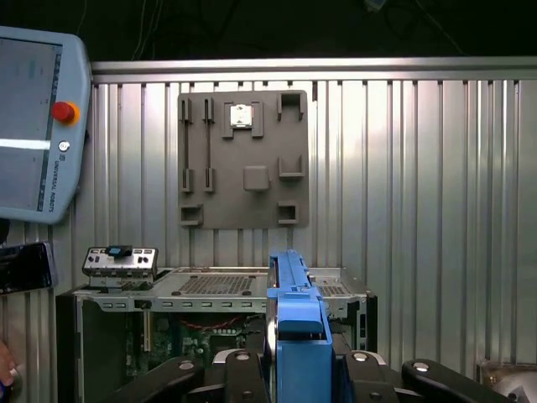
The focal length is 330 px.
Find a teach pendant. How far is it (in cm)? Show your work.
Pixel: (39, 126)
Edge pixels: (45, 31), (45, 223)
Apparent span = 223 - 31 = 192 px
Physical span: about 29.7 cm
Distance = focal length * physical span / apparent span = 330 * 29.7 / 192 = 51.0 cm
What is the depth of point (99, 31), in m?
1.38
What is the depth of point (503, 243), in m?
0.53
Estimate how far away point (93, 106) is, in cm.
54.0
